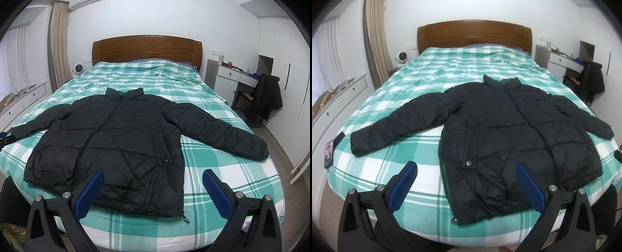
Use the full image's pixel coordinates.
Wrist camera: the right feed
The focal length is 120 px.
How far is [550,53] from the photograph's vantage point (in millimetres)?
1147

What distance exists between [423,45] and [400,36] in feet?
1.942

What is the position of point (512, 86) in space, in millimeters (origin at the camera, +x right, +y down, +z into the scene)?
(230, -209, 533)

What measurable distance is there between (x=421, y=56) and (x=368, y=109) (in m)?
1.143

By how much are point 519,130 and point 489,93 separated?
24.0 centimetres

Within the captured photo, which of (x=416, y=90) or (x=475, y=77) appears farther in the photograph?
(x=475, y=77)

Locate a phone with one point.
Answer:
(329,153)

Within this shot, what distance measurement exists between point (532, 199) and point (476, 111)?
33.4 centimetres

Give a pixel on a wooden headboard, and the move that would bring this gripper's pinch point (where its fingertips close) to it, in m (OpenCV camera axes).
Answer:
(475, 35), offset (0.138, -1.412, 1.249)

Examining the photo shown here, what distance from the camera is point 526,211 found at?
7.40 inches

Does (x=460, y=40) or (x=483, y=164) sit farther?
(x=460, y=40)

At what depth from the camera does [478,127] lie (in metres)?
0.327

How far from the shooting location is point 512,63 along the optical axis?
1.089m

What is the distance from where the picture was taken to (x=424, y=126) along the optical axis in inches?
13.78

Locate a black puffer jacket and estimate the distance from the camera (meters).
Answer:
(506, 126), 0.316 meters

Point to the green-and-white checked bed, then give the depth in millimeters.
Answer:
(384, 166), 259 millimeters

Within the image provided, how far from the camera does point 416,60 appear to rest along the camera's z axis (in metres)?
1.266

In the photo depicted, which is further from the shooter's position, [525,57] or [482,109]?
[525,57]

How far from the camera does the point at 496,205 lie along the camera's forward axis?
0.601 ft

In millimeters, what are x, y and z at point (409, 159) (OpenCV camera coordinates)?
(-147, 81, 284)

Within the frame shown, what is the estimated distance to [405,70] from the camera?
101.7 cm
